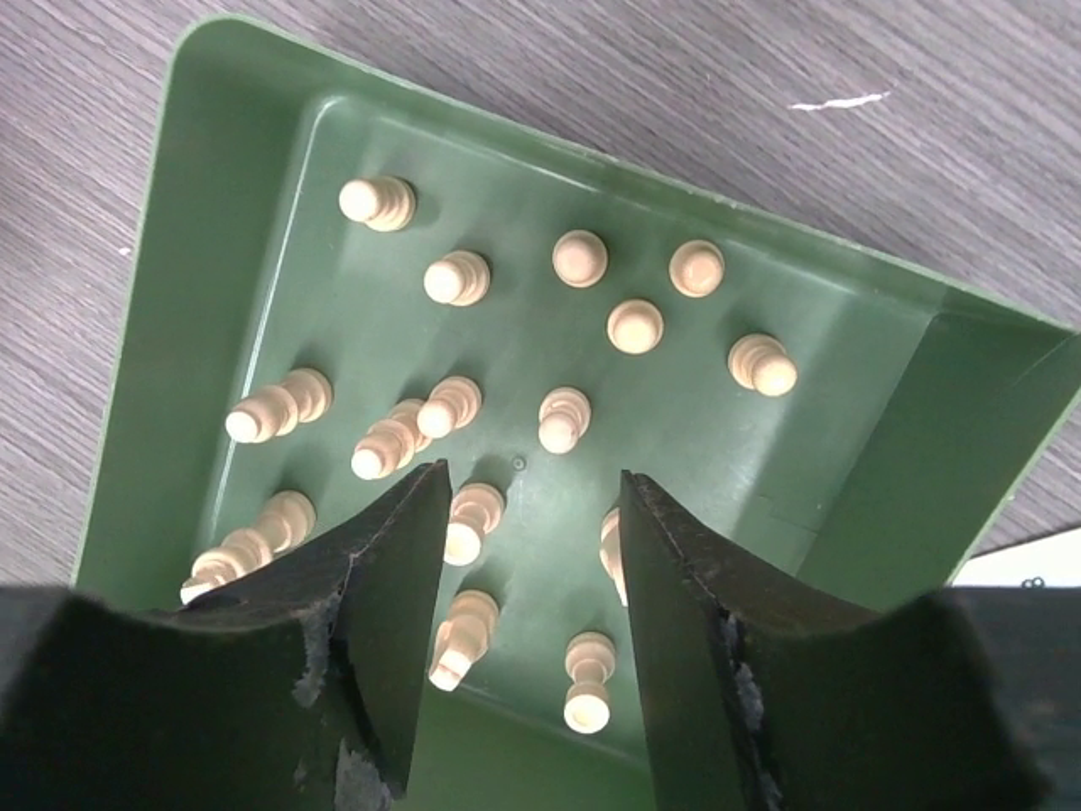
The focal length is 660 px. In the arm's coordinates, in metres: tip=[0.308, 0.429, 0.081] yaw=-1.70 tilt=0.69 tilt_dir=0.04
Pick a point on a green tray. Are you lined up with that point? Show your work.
Green tray: at (865, 480)
Spot straight below the gripper: (548, 448)
Offset right in the picture ~ 0.090 m
Offset up in the picture ~ -0.010 m
Picture right, in the arm's axes = (cos(yaw), sin(yaw)) = (cos(-1.70), sin(-1.70)) = (-0.129, -0.992)
Picture up, in the arm's axes = (-sin(yaw), cos(yaw)) = (0.992, -0.129)
Move = offset right * picture right + offset up * picture up = 0.090 * (-0.129, -0.992) + (-0.010) * (0.992, -0.129) = (-0.022, -0.088) m
New position = tip + move = (0.308, 0.429) + (-0.022, -0.088) = (0.286, 0.341) m
Distance to move = sqrt((-0.022)**2 + (-0.088)**2) = 0.091 m
Lined up (within 0.02 m)? 0.091 >= 0.02, so no
